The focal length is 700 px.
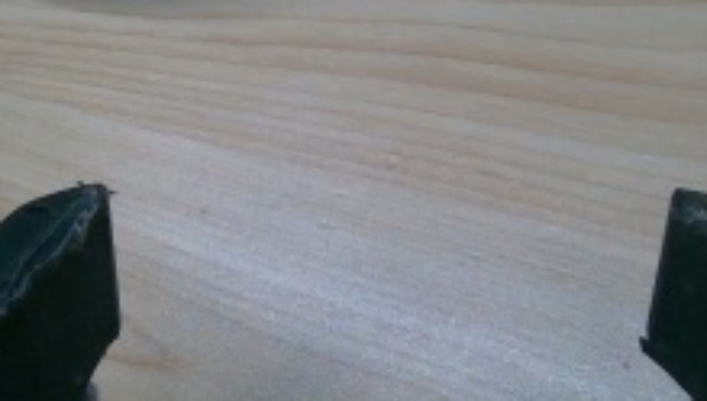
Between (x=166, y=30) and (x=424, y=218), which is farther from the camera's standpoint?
(x=166, y=30)

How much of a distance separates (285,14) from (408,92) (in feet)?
0.138

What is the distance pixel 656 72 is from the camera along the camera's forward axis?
15.9 centimetres

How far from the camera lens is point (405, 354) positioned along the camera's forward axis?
0.125 m

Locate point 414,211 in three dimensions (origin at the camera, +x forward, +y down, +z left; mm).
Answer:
(142, 2, -12)

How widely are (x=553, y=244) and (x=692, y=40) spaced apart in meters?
0.067

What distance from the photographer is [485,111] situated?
15.6cm

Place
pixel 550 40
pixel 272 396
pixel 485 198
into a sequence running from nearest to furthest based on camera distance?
pixel 272 396 → pixel 485 198 → pixel 550 40

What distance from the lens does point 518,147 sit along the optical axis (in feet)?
0.490

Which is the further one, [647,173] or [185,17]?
[185,17]

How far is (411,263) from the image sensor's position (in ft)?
0.443

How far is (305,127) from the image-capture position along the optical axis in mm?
157

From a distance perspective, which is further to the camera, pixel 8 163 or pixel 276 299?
pixel 8 163

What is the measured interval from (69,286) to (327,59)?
0.336 ft

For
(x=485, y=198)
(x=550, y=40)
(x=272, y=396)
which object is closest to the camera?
(x=272, y=396)

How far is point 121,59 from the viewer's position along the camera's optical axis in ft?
0.570

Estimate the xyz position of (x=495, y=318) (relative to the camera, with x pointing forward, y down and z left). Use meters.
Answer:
(0.127, 0.021, -0.025)

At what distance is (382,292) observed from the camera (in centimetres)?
13.2

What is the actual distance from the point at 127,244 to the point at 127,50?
0.194 feet

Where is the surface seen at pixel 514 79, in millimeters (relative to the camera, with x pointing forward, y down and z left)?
(161, -28, -37)

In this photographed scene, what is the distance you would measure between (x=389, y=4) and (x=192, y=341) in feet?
0.324

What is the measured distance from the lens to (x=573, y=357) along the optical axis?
4.82 inches

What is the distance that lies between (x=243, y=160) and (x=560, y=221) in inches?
2.63
